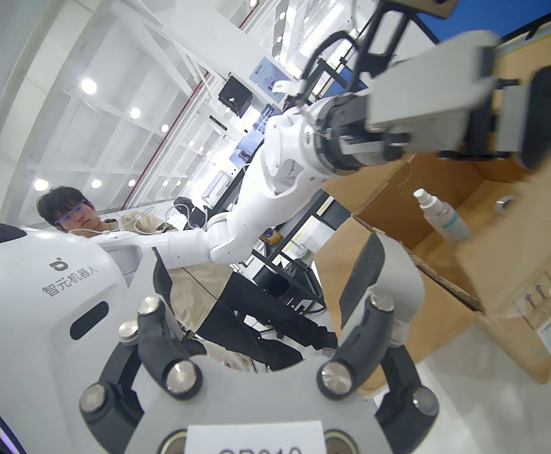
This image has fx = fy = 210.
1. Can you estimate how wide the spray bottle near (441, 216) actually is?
4.3 cm
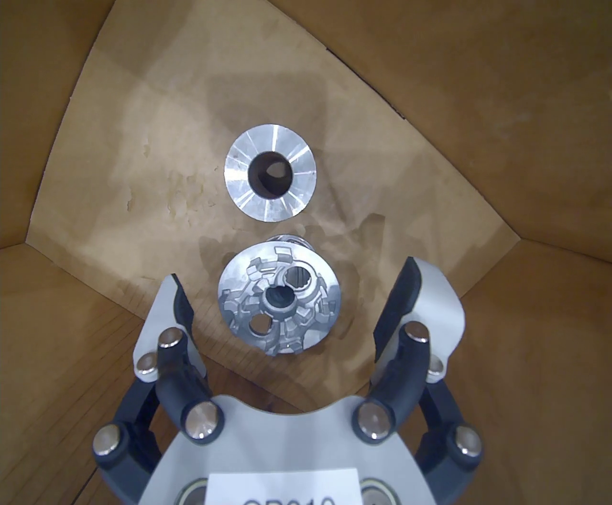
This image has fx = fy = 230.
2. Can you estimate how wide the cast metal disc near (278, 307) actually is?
5.4 cm
